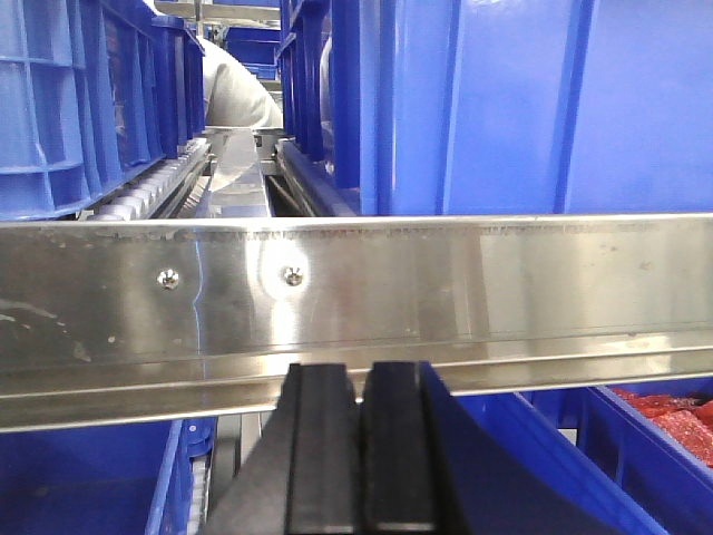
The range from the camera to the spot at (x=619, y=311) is 30 cm.
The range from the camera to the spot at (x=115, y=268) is 24 cm.
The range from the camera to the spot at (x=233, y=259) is 25 cm.
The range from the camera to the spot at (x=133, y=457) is 89 cm.
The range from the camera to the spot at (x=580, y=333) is 29 cm.
